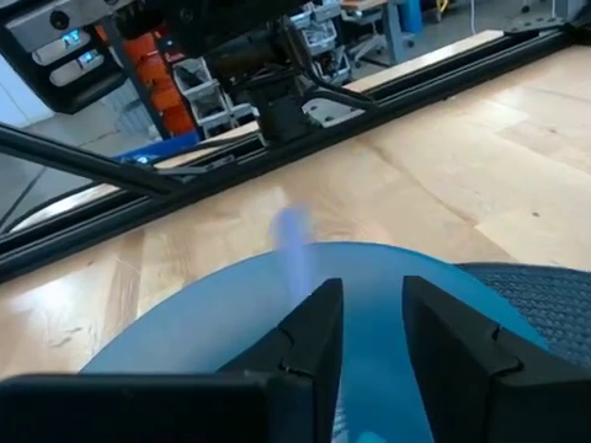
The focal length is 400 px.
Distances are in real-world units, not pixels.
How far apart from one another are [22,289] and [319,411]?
0.413 metres

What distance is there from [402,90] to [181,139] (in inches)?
78.89

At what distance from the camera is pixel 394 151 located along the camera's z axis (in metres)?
0.372

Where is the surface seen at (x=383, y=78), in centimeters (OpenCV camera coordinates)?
(12.2, -19.7, 53.9)

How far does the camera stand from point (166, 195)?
41.0 centimetres

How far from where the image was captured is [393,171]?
0.343m

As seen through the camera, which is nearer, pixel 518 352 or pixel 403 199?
pixel 518 352

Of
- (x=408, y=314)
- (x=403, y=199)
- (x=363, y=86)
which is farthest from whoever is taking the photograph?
(x=363, y=86)

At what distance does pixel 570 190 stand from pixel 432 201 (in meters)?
0.090

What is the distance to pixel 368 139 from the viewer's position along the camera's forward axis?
0.413m

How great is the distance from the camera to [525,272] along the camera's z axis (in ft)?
0.667

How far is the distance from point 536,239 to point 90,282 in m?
0.347

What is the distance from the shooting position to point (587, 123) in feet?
0.998

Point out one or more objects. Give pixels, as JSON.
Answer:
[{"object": "pale utensil handle", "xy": [294, 240]}]

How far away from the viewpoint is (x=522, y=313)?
0.606 ft

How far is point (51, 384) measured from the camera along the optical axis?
3.7 centimetres

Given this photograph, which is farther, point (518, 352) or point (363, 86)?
point (363, 86)

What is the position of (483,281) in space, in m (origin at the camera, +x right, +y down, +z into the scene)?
(0.103, 0.033, 0.209)
